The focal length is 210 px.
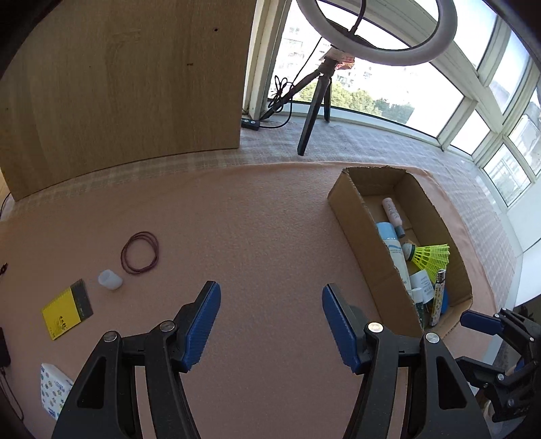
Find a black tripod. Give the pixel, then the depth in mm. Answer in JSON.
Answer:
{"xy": [314, 111], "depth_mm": 328}

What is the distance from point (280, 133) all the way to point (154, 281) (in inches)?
14.04

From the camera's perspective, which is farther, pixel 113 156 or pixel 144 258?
pixel 113 156

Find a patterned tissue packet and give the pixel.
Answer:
[54,393]

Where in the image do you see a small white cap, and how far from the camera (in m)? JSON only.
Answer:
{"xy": [110, 279], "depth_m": 0.167}

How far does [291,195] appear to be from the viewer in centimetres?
30.5

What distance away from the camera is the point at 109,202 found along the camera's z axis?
23.9 centimetres

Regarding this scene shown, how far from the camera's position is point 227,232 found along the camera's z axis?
0.829ft

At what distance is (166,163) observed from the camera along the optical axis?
0.297m

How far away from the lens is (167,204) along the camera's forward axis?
256 mm

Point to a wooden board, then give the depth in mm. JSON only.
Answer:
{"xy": [135, 84], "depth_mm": 194}

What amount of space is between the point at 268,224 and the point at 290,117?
0.322 metres

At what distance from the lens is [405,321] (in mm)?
182

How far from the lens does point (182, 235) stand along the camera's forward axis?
23.8 centimetres

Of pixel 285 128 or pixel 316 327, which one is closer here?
pixel 316 327

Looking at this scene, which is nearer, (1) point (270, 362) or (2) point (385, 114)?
(1) point (270, 362)

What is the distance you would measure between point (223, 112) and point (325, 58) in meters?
0.209

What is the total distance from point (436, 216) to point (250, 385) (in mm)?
368

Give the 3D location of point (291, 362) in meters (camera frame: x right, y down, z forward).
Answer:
(0.021, 0.139, 0.186)

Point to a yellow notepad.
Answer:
[67, 309]

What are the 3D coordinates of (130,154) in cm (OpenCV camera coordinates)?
(-23.7, -12.7, 27.3)

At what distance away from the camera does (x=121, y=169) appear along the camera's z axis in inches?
10.79
